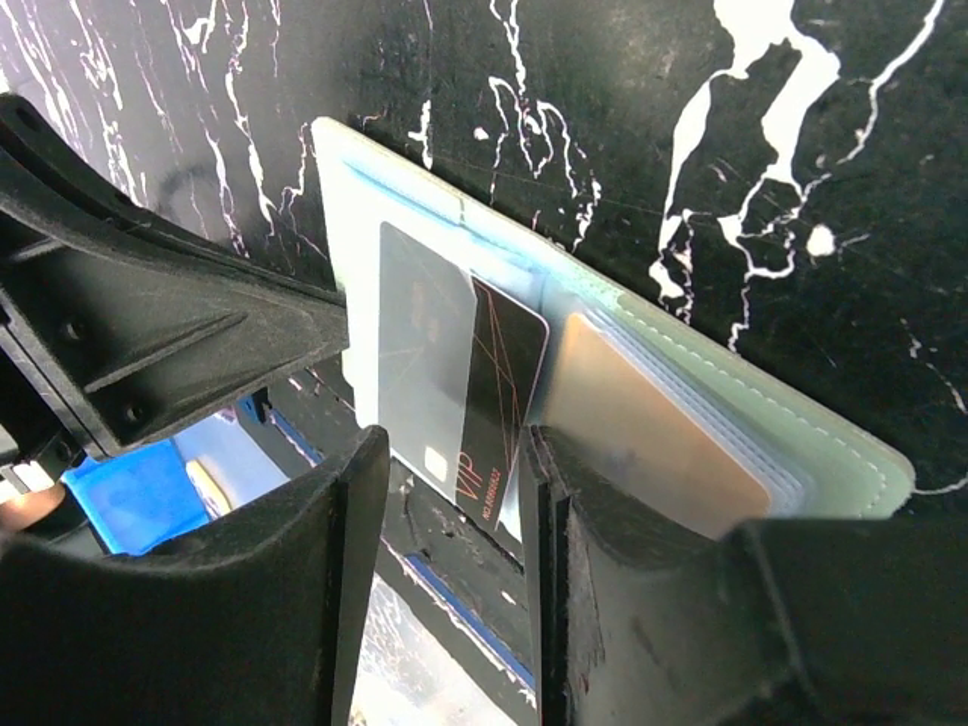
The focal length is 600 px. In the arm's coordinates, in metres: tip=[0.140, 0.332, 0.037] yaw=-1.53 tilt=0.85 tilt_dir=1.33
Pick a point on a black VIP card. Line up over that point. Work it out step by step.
Black VIP card: pixel (508, 331)
Spot straight below the gripper: (492, 410)
Error right in the image ~ 0.003 m
Error up in the image ~ 0.026 m
Image right, in the arm's axes = (cos(yaw), sin(yaw)) = (cos(-1.53), sin(-1.53)) = (0.041, -0.999)
Image up, in the arm's axes = (-sin(yaw), cos(yaw)) = (0.999, 0.041)
Move = error right * image right + error up * image up = 0.003 * (0.041, -0.999) + 0.026 * (0.999, 0.041) = (0.026, -0.002) m
New position = tip + move = (0.140, 0.332) + (0.026, -0.002) = (0.166, 0.330) m
Distance to move = sqrt(0.026**2 + (-0.002)**2) = 0.026 m
Already lined up (within 0.02 m)? 0.026 >= 0.02, so no
